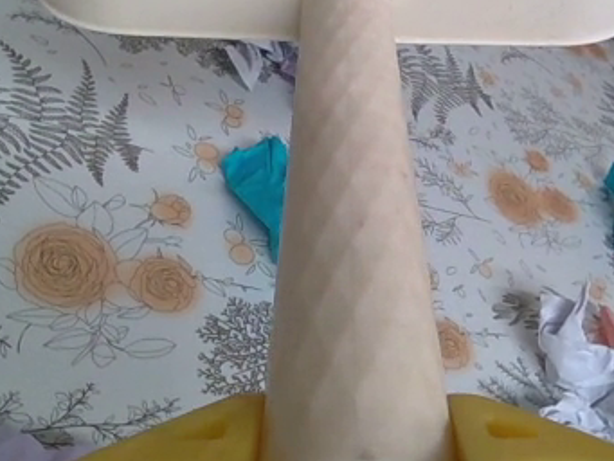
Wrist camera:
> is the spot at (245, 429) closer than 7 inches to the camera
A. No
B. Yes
B. Yes
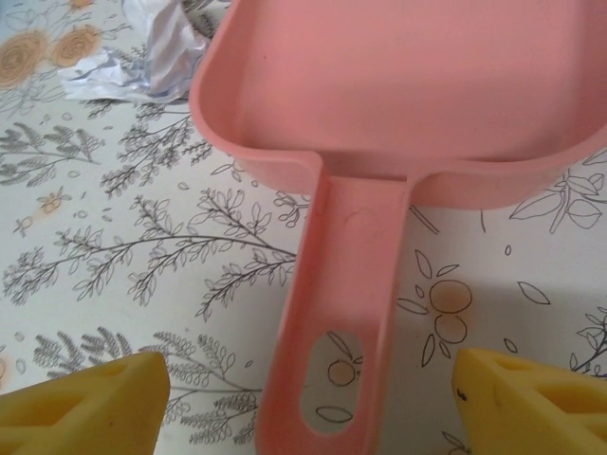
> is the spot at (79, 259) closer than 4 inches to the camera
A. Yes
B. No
B. No
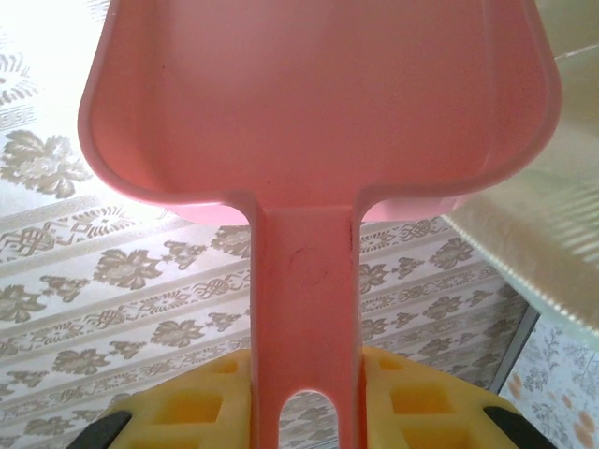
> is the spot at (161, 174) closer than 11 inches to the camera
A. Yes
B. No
A. Yes
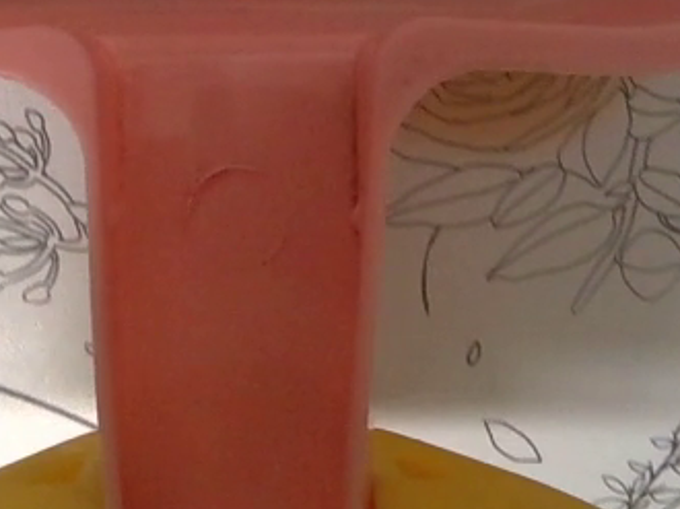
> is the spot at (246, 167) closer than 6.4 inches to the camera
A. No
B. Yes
B. Yes
